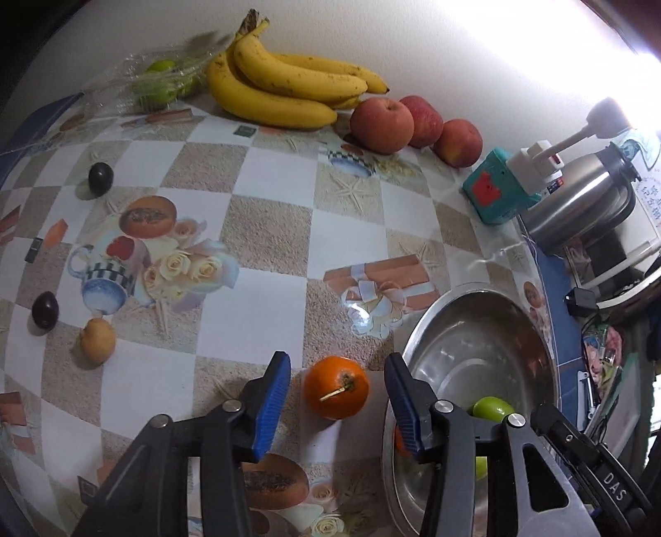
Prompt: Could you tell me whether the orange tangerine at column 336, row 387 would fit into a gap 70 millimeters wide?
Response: yes

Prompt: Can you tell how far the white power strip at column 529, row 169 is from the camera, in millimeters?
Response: About 193 millimeters.

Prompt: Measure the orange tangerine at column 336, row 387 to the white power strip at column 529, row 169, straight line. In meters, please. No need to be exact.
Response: It comes to 0.29 meters.

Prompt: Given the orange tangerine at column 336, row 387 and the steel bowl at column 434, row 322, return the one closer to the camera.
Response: The orange tangerine is closest.

